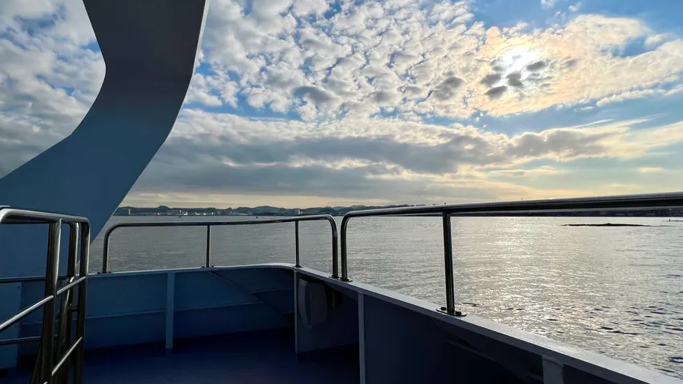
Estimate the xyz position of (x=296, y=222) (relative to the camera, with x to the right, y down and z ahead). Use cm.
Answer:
(-40, 25, 340)

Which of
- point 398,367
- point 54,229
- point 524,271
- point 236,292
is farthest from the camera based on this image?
point 524,271

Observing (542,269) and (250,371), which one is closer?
(250,371)

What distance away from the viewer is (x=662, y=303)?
929 cm

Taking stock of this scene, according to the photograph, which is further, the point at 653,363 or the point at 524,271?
the point at 524,271

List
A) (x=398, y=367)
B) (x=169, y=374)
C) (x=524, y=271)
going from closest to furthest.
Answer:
(x=398, y=367), (x=169, y=374), (x=524, y=271)

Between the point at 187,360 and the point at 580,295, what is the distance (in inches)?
390

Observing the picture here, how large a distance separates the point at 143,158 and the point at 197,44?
3.85ft

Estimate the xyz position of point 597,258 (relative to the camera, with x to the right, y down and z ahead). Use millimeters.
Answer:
(9701, 2515, 16352)

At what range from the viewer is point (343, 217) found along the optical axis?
246 centimetres

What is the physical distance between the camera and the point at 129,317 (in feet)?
10.3

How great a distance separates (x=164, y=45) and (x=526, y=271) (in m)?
13.4

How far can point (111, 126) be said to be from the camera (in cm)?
298

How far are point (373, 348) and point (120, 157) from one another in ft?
7.78

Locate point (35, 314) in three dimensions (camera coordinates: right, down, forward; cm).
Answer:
(-235, 93, 294)

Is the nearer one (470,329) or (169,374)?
(470,329)

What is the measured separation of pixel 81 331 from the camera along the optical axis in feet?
4.87

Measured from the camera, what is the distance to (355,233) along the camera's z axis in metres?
27.6

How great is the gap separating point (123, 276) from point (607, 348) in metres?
6.77

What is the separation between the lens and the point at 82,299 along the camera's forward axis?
152 centimetres

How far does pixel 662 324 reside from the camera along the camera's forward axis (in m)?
7.72

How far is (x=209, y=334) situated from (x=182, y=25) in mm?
2505

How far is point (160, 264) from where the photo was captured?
1160 cm
